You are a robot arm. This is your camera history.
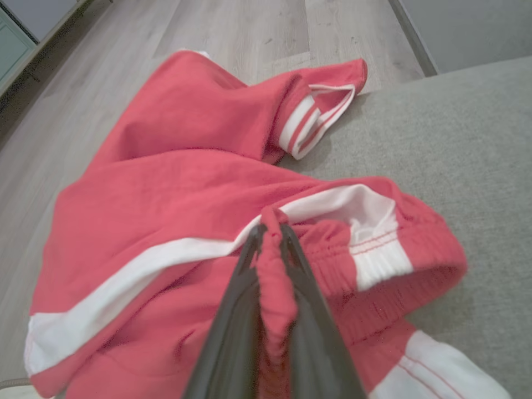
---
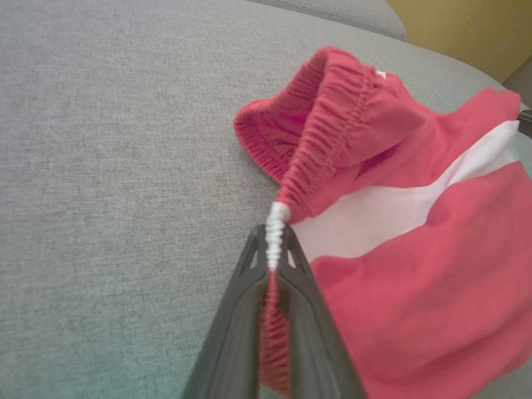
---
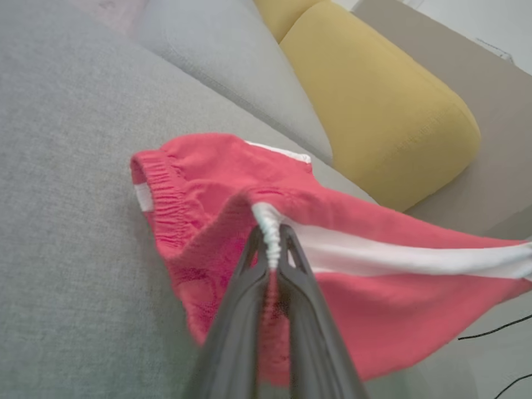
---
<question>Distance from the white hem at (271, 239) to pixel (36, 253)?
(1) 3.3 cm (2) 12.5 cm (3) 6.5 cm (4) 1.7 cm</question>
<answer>(2)</answer>
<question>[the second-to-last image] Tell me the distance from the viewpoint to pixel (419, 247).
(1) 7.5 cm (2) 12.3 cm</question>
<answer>(2)</answer>
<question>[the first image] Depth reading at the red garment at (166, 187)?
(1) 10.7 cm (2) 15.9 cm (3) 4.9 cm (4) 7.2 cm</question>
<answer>(2)</answer>
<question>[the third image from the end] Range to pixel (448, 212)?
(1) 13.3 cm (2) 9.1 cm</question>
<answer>(1)</answer>
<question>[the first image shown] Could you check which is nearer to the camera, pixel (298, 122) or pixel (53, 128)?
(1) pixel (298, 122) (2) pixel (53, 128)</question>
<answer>(1)</answer>
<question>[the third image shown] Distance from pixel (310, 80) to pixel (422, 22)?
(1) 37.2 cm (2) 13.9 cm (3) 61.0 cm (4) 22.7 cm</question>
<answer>(3)</answer>
